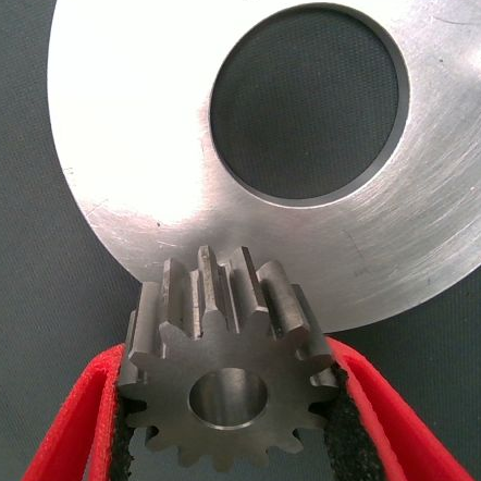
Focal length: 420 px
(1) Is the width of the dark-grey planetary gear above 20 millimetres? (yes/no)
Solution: Yes.
